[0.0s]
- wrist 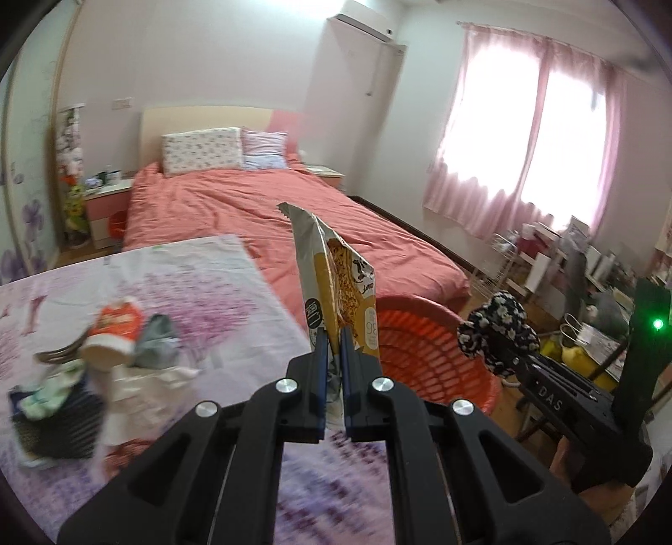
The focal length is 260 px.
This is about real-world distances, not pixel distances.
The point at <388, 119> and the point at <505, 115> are 1.46 m apart.
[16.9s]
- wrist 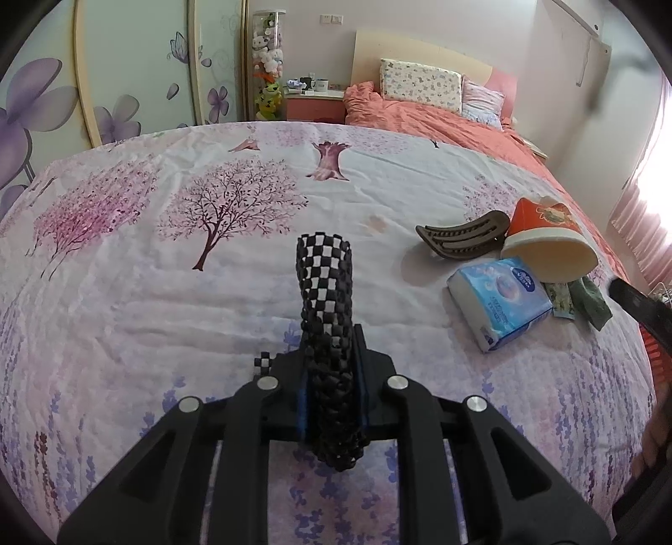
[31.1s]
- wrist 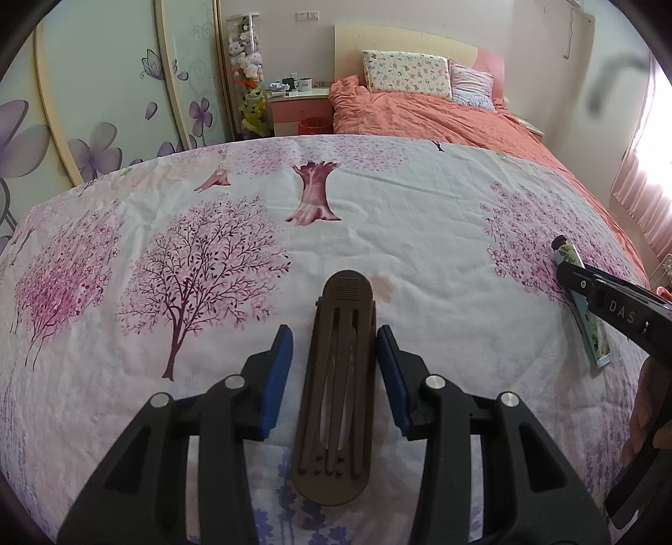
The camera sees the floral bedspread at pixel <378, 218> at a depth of 0.18 m.
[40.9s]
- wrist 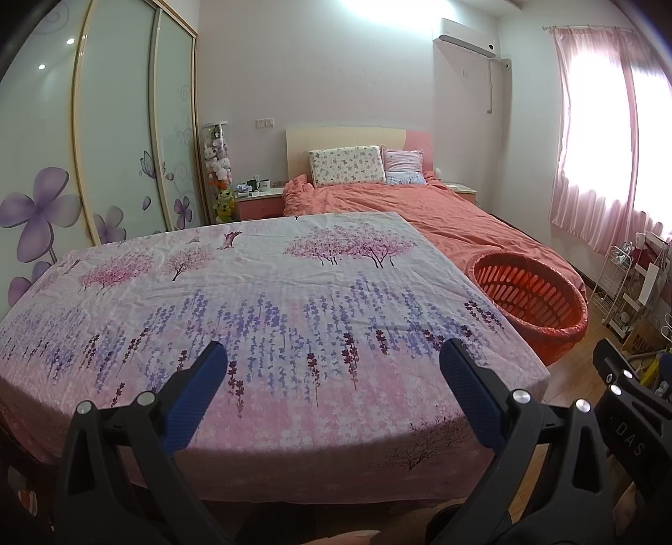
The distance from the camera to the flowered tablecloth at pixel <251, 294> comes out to 0.36 m.
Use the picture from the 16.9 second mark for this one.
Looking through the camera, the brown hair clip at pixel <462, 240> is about 0.18 m away.
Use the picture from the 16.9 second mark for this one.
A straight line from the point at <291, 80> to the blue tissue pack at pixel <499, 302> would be 2.03 m long.
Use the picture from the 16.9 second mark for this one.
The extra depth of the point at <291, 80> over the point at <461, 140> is 0.35 m.
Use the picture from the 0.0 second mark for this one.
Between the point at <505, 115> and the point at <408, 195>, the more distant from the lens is the point at <408, 195>.
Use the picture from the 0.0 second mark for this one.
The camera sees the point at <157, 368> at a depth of 0.18 m.
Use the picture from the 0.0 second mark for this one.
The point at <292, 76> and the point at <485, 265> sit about 2.59 m from each other.
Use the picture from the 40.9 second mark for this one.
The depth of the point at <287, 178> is 2.35 m.
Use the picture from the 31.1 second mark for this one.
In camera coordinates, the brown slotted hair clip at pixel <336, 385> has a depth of 0.10 m.
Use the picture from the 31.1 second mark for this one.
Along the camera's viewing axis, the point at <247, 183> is 0.21 m out.
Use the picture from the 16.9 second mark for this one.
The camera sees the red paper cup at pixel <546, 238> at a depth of 0.14 m.
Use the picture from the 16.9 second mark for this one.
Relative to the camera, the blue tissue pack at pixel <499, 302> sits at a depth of 0.13 m.
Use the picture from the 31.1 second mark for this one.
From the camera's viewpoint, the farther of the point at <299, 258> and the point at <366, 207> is the point at <366, 207>.
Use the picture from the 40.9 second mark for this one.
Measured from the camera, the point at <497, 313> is 0.30 m away.
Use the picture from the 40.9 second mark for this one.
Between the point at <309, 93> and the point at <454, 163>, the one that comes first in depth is the point at <309, 93>.
